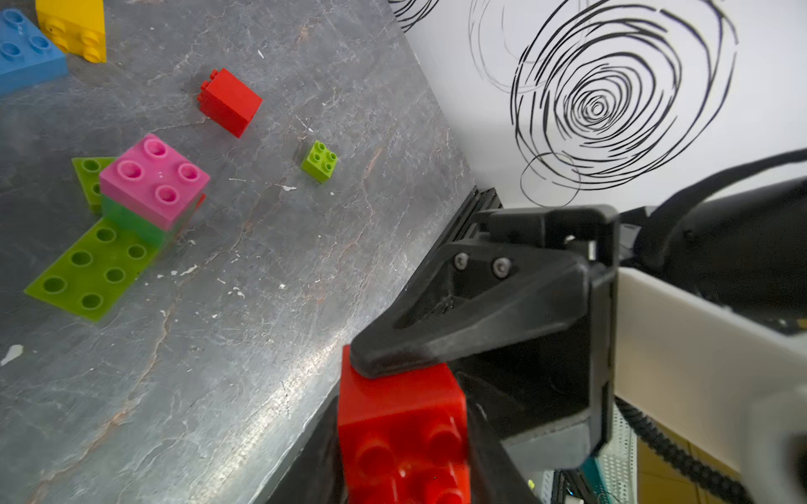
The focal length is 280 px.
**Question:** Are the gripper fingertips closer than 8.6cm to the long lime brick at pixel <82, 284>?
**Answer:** no

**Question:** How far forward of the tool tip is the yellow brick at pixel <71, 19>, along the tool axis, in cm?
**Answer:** Only counting the approach direction, the yellow brick at pixel <71, 19> is forward of the fingertip plane by 18.0cm.

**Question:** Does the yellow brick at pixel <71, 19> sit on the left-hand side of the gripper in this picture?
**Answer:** yes

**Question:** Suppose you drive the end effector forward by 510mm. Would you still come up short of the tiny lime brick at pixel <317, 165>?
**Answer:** no

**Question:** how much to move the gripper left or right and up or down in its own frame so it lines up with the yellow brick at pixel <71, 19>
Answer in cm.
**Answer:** The in-plane displacement from the gripper axis to the yellow brick at pixel <71, 19> amounts to 22.6cm to the left and 13.4cm up.

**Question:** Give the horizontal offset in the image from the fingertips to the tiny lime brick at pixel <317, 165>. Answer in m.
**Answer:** Taken left-right from the claw, the tiny lime brick at pixel <317, 165> is located 0.095m to the left.

